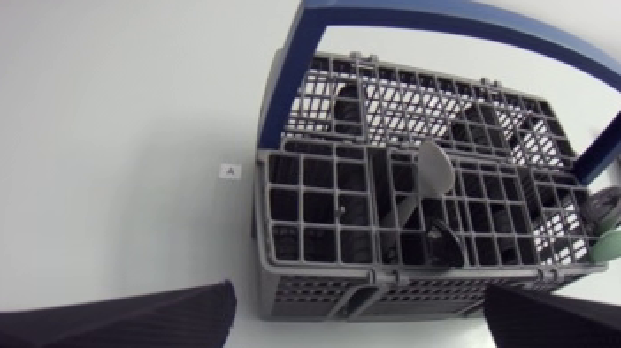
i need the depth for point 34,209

approx. 11.1 inches

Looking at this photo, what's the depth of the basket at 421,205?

approx. 8.2 inches

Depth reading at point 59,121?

approx. 13.1 inches

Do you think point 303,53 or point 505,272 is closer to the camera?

point 303,53

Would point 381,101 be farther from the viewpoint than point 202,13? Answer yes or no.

no

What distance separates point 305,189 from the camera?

approx. 7.6 inches

